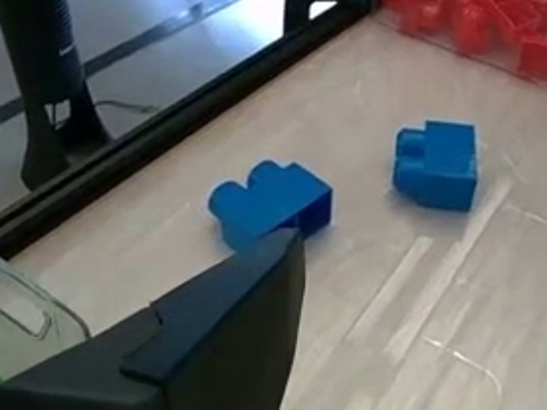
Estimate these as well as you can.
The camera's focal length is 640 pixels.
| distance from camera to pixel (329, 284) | 41 centimetres. |
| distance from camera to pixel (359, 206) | 46 centimetres. |
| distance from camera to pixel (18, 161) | 181 centimetres. |
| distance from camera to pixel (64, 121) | 161 centimetres. |
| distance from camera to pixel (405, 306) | 40 centimetres. |
